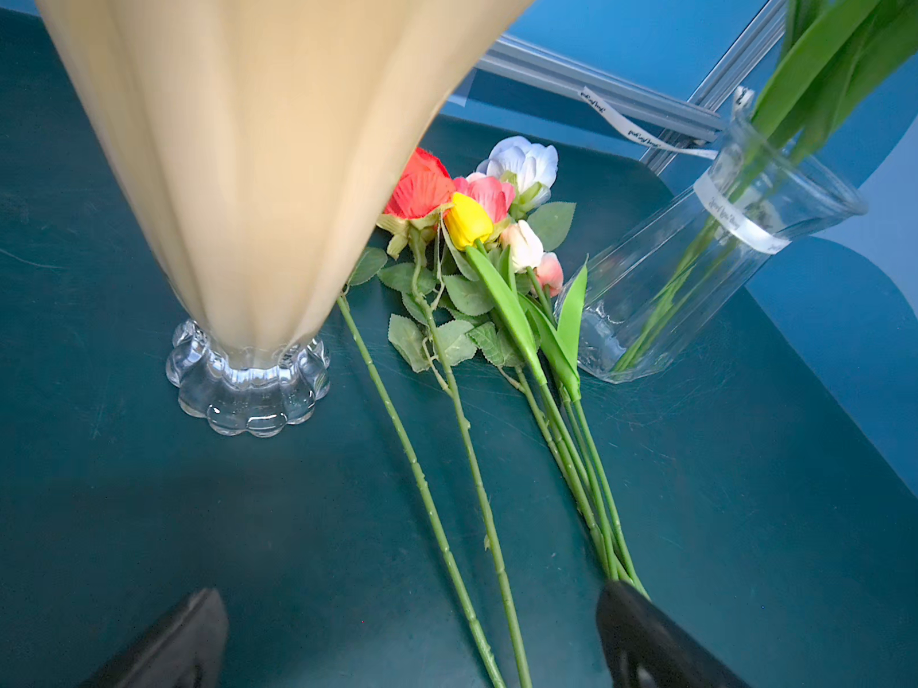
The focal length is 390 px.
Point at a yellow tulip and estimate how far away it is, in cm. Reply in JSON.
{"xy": [467, 218], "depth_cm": 30.4}
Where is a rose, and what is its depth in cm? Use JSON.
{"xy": [520, 161], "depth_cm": 37.8}
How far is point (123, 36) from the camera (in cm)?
6.8
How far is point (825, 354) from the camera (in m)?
0.524
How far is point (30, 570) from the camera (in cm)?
15.6
